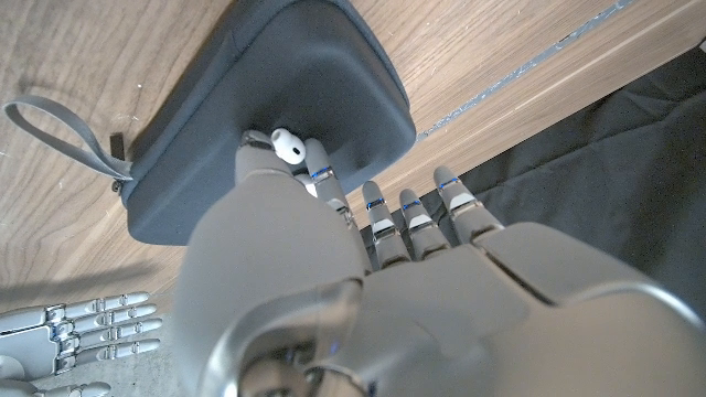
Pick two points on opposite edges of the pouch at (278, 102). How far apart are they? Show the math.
Physical size ≈ 21.0 cm
Edge pixels: (112, 177), (386, 54)
Size in the image = √((386 − 112)² + (177 − 54)²) = 300 px
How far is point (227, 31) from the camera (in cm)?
13.5
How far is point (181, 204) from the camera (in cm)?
17.4
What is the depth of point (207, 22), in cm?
15.2
